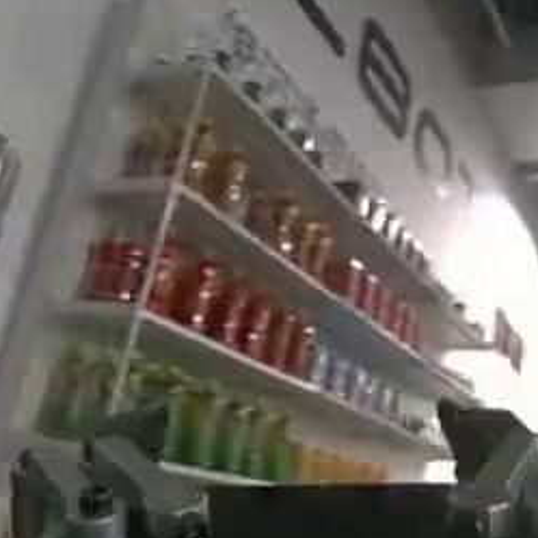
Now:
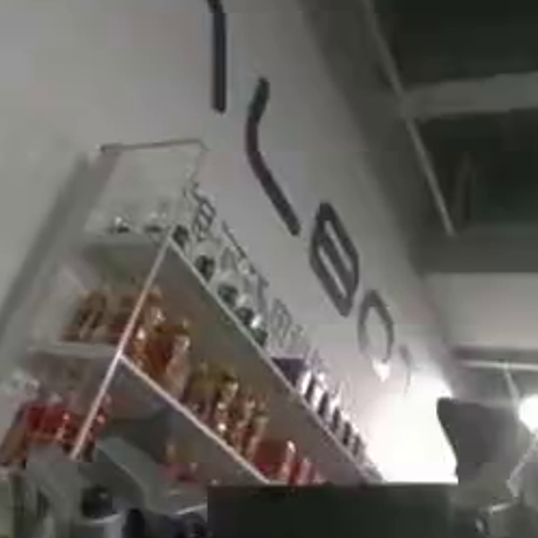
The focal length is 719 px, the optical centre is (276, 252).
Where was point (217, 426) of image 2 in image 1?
[281, 247]
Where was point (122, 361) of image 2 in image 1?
[181, 191]
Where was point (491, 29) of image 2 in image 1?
out of view
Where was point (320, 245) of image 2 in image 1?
[368, 65]
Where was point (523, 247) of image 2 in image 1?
out of view
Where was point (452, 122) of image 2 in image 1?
out of view
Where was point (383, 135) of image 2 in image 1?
out of view
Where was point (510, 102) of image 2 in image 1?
out of view
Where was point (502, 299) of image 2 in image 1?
out of view
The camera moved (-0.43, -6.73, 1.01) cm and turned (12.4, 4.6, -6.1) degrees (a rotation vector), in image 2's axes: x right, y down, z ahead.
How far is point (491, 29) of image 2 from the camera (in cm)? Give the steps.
In image 1: out of view, so can't triangulate
Estimated depth ≈ 413.2 cm
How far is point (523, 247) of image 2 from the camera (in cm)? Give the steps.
In image 1: out of view, so can't triangulate
Estimated depth ≈ 488.3 cm
